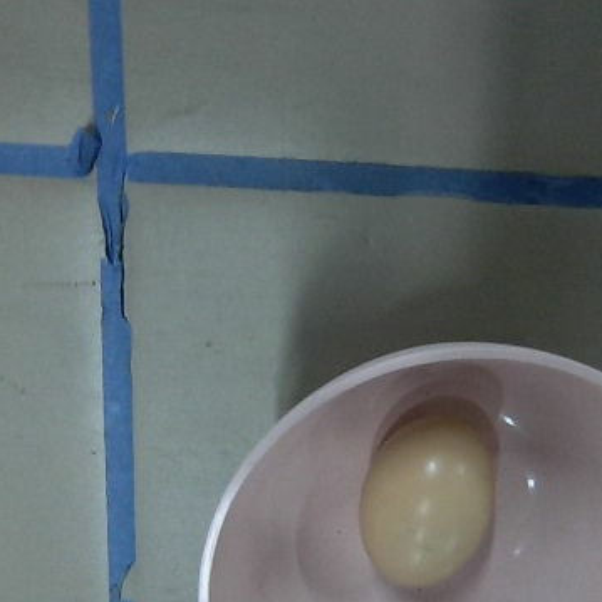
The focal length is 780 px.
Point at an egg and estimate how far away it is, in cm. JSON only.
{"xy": [430, 482], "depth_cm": 24.7}
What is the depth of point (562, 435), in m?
0.261
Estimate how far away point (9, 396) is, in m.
0.270
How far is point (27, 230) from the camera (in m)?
0.255
